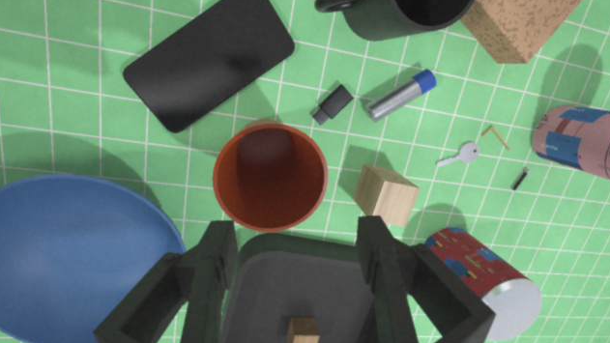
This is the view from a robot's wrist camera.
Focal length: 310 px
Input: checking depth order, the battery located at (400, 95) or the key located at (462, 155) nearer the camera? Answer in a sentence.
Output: Pretty sure it's the battery.
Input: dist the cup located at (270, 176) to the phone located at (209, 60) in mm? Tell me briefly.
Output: Around 120 millimetres.
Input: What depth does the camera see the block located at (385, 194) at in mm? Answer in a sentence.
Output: The camera is 293 millimetres from the block located at (385, 194).
